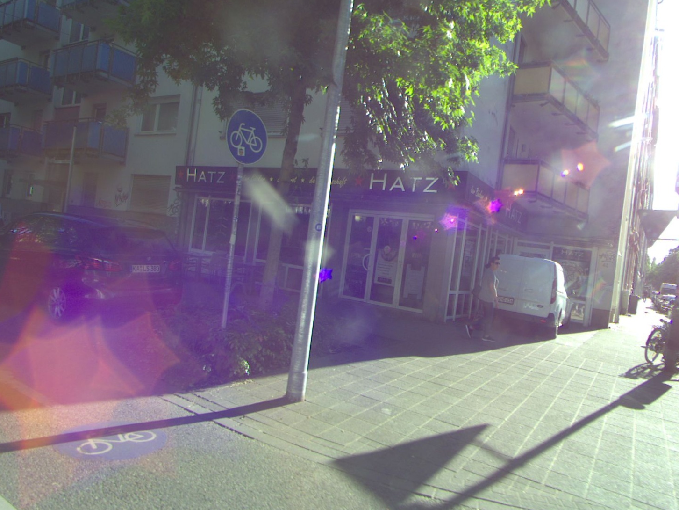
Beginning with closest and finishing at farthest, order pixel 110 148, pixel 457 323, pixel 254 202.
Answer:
pixel 457 323 → pixel 254 202 → pixel 110 148

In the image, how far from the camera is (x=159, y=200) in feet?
56.3

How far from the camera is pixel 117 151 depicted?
1810 cm

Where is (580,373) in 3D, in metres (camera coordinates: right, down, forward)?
(4.01, 1.90, 7.40)

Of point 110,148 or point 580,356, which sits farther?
point 110,148

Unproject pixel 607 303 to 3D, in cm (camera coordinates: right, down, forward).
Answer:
(910, 160, 1503)

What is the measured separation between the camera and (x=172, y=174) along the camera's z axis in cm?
1667

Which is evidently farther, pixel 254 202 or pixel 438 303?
pixel 254 202

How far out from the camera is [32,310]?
7758 millimetres

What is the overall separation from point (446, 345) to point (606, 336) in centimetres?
723

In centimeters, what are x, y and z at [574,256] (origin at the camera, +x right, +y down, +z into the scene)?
(782, 5, 1480)

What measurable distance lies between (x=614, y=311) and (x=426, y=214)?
10735 millimetres

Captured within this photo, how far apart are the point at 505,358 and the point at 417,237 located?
9.50 meters

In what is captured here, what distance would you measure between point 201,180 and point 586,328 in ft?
43.0

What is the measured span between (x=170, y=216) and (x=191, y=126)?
121 inches

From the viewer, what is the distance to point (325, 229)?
4871mm

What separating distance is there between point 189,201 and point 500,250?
1064 centimetres

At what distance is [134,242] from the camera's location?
7.62m

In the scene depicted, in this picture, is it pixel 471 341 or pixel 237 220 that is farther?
pixel 237 220

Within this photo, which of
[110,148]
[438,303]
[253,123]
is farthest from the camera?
[110,148]

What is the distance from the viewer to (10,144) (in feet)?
68.9

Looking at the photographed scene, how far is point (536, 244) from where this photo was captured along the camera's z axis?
15207 millimetres

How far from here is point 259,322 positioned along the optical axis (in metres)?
6.96
